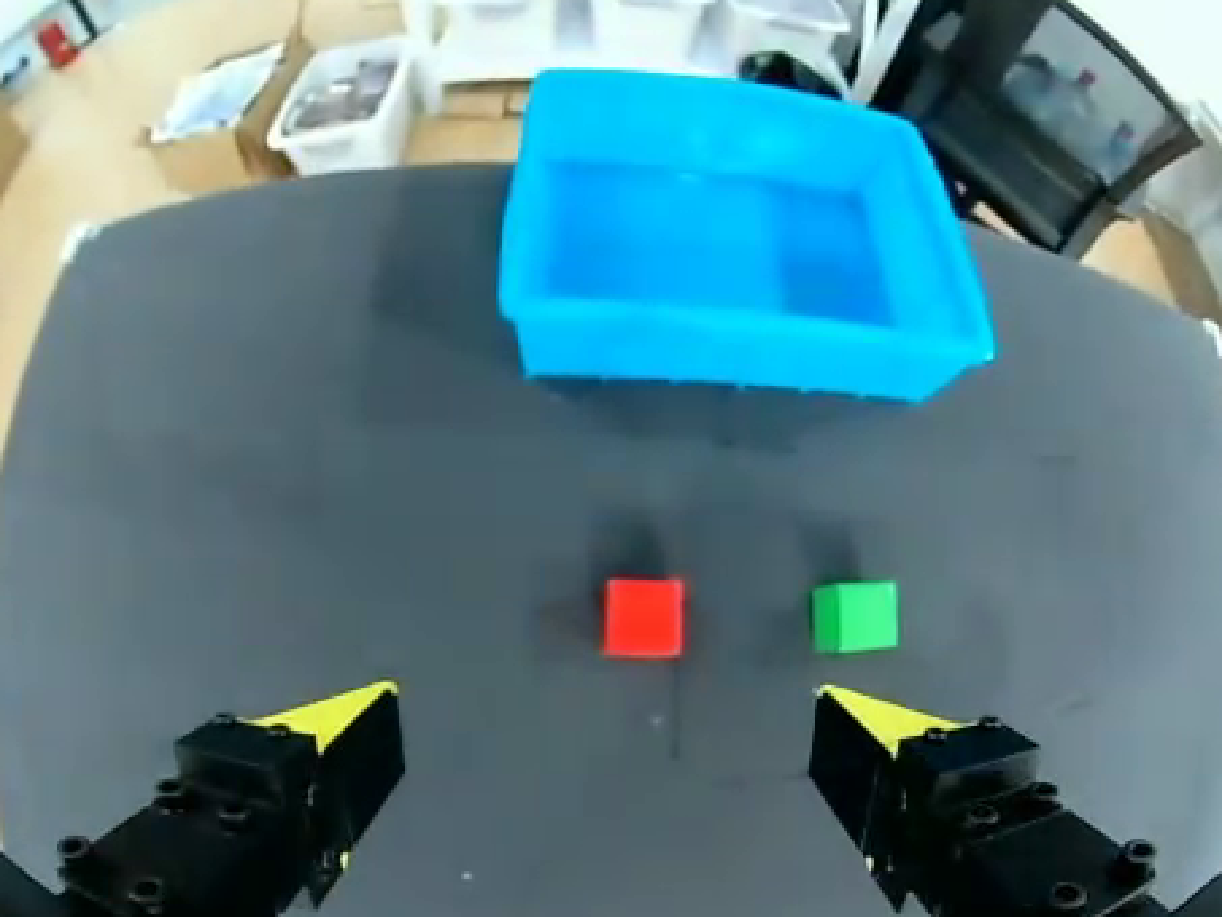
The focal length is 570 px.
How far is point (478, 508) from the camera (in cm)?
25.8
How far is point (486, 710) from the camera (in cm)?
23.6
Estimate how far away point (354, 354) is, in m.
0.275
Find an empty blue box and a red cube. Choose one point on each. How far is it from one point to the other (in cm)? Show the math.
Empty blue box: pixel (745, 346), depth ~ 23.7 cm
Red cube: pixel (643, 613), depth ~ 22.4 cm
Difference across the image ~ 12.1 cm
Depth difference = 23.7 - 22.4 = 1.3 cm
Straight-line distance = sqrt(difference across the image**2 + depth difference**2) = sqrt(12.1**2 + 1.3**2) = 12.2 cm
